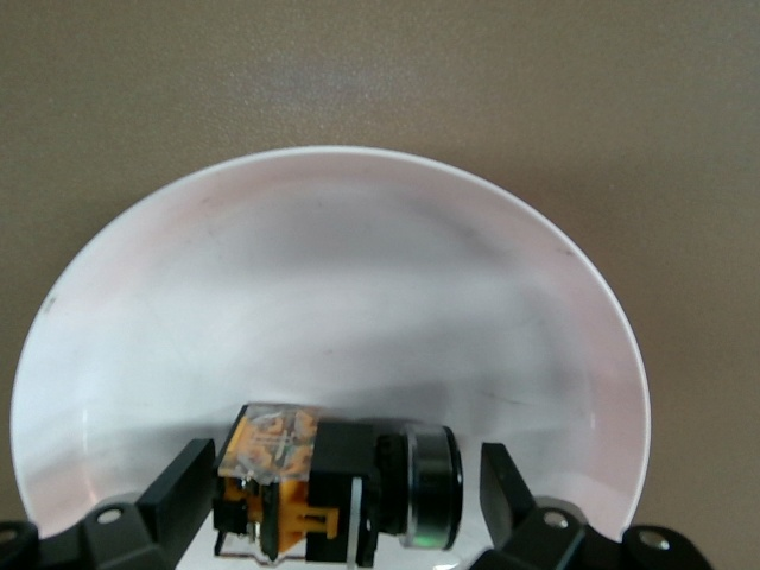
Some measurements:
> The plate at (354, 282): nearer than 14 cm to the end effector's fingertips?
Yes.
